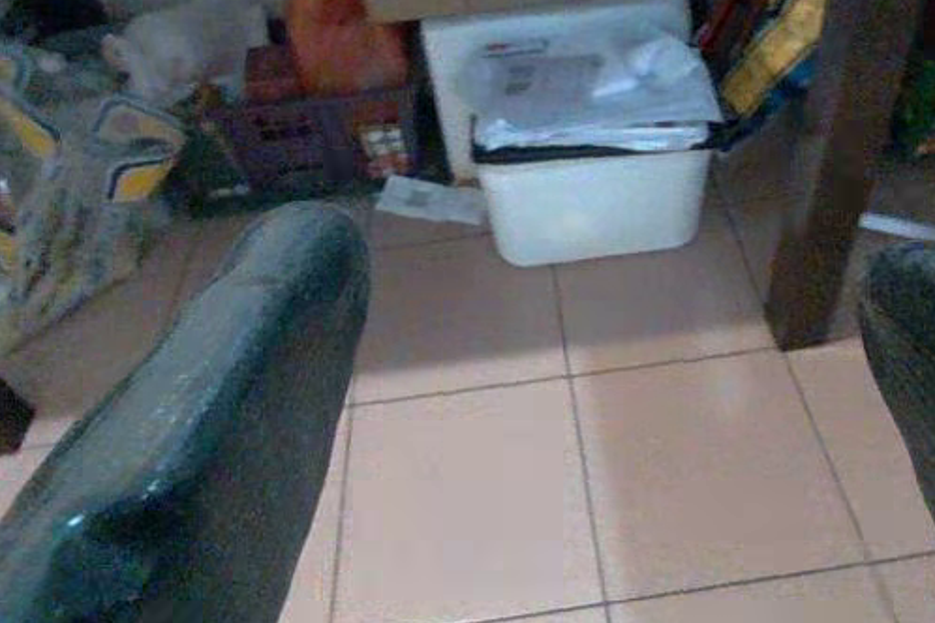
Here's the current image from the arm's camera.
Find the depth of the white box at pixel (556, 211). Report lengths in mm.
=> 995 millimeters
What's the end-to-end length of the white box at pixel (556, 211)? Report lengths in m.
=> 0.278 meters
